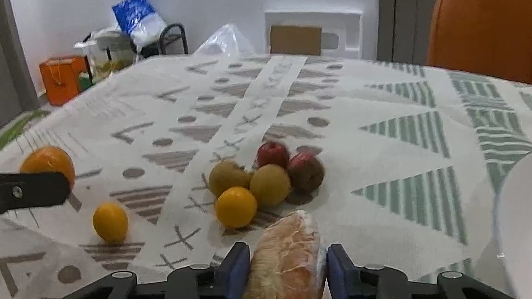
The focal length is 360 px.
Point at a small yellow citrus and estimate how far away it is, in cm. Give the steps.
Location: (235, 206)
Opposite edges: (221, 222), (251, 193)
Span in the image = sqrt((251 - 221)^2 + (222 - 193)^2) = 42 px
Actual span: about 2.5 cm
Depth = focal length * actual span / span in the image = 360 * 2.5 / 42 = 21.4 cm
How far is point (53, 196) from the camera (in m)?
0.160
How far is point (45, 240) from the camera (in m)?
0.209
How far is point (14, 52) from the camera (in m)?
1.958
